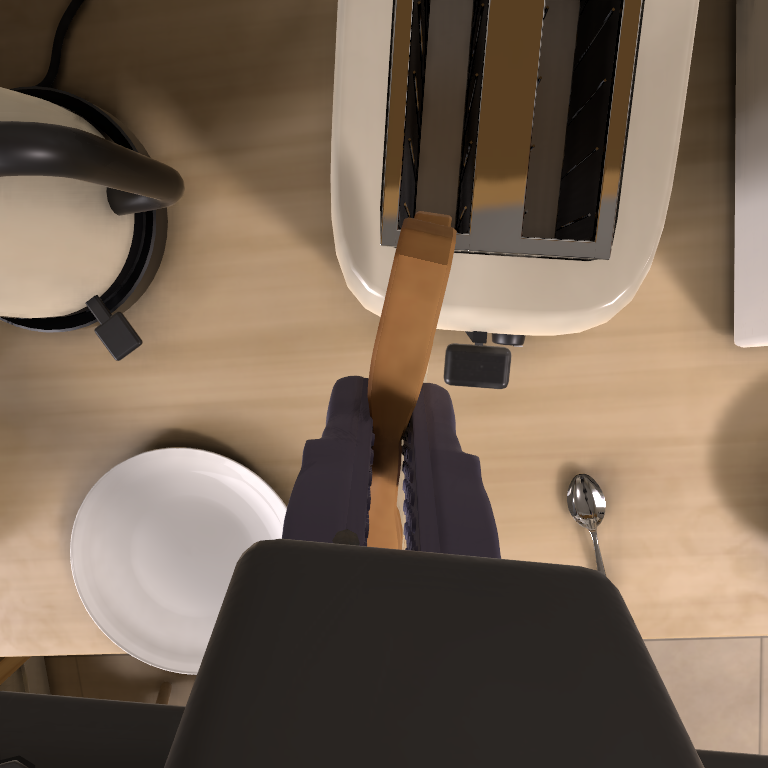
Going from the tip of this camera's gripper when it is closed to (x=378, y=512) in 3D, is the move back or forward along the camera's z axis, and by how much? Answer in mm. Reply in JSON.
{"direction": "back", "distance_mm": 20}

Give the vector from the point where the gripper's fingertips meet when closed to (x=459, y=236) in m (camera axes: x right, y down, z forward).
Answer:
(0.033, -0.073, 0.106)

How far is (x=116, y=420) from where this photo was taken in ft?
1.659

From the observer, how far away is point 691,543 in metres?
0.484

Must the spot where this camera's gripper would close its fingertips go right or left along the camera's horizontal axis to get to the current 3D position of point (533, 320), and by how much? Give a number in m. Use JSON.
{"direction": "right", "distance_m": 0.068}

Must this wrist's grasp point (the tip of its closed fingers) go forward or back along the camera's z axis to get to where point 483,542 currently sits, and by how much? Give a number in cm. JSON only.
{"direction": "back", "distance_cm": 6.6}

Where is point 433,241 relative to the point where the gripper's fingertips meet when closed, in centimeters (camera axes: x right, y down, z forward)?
(1.0, -3.9, -3.0)

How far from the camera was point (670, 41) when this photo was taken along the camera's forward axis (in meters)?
0.256

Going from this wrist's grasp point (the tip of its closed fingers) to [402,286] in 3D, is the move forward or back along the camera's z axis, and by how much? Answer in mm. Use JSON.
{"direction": "back", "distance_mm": 32}

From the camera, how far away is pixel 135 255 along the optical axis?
460 millimetres

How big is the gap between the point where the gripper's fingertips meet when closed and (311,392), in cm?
32.6

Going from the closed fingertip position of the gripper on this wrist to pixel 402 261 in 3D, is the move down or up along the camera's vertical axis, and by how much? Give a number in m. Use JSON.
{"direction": "up", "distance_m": 0.034}

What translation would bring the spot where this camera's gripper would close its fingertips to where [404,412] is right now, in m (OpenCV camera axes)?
(0.003, 0.000, -0.027)

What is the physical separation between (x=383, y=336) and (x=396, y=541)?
5.2 cm

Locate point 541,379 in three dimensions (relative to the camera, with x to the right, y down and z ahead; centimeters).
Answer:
(12.3, -0.4, 47.2)

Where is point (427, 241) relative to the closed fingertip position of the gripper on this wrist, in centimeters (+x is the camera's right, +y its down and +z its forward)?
(0.8, -3.9, -3.0)

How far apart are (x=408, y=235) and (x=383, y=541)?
7.4cm

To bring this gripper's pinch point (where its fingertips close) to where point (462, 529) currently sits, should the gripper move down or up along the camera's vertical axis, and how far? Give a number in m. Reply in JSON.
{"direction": "down", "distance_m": 0.019}

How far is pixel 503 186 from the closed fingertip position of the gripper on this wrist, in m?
0.148
